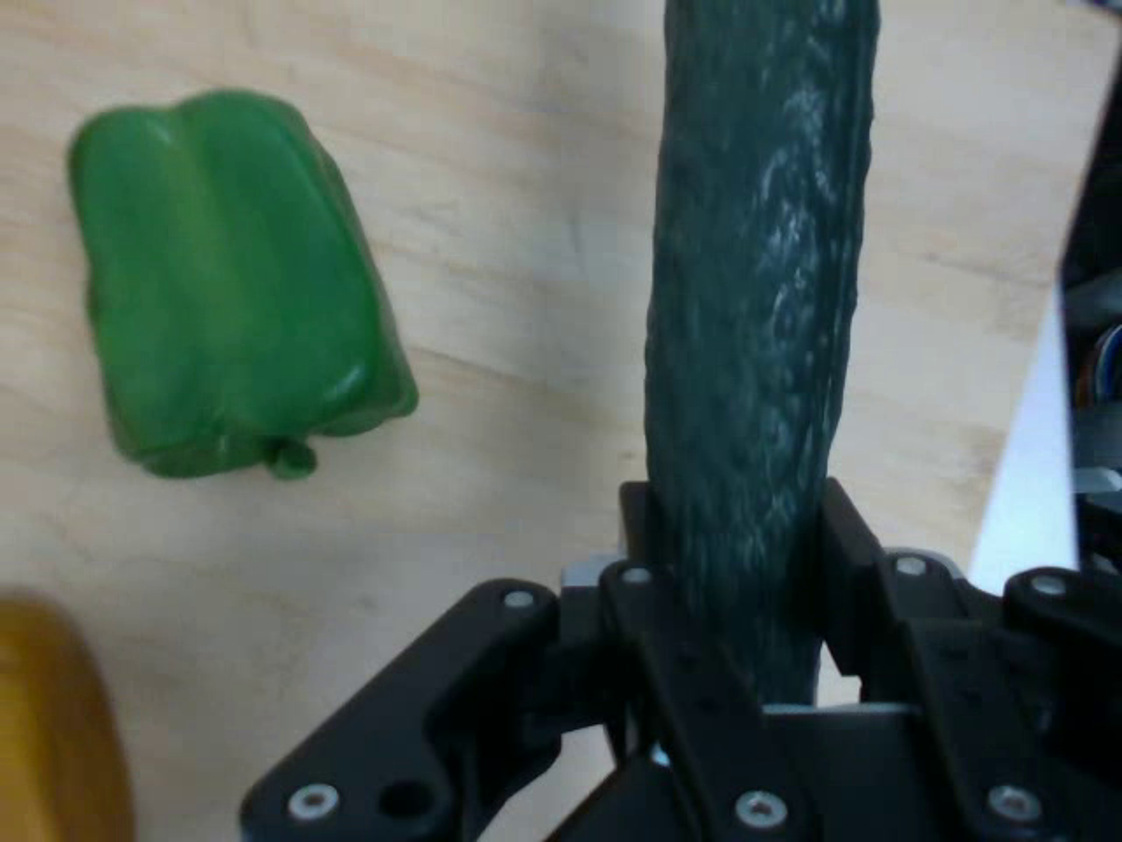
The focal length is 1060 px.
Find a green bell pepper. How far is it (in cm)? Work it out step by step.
Location: (242, 316)
Edges: (201, 96), (277, 475)
Size in the image = sqrt((277 - 201)^2 + (475 - 96)^2) = 387 px
Actual size ≈ 8.3 cm
Depth = focal length * actual size / size in the image = 1060 * 8.3 / 387 = 22.7 cm
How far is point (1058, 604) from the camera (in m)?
0.14
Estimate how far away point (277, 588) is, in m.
0.28
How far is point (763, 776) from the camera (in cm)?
9.7
